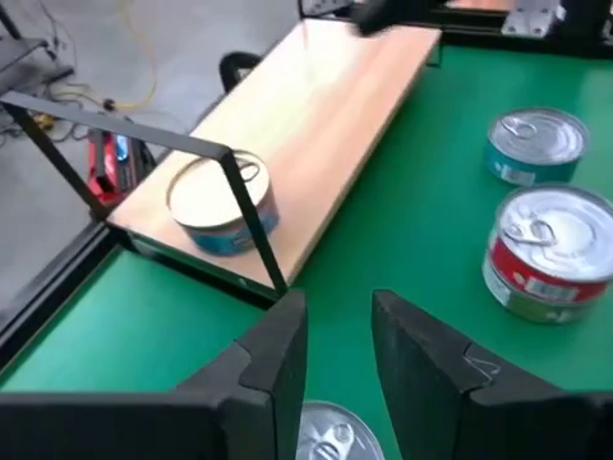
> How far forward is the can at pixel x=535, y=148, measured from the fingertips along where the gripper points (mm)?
284mm forward.
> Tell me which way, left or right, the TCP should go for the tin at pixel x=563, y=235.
Right, judging by the image.
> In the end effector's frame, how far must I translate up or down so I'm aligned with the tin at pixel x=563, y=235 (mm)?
Shift 41mm down.
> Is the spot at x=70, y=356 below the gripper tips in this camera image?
Yes.
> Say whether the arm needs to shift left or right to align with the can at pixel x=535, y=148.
Right, judging by the image.
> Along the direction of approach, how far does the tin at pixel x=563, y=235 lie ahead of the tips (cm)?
16.6cm ahead.
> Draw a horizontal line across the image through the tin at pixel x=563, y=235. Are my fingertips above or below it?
The fingertips appear below the tin at pixel x=563, y=235 in the image.
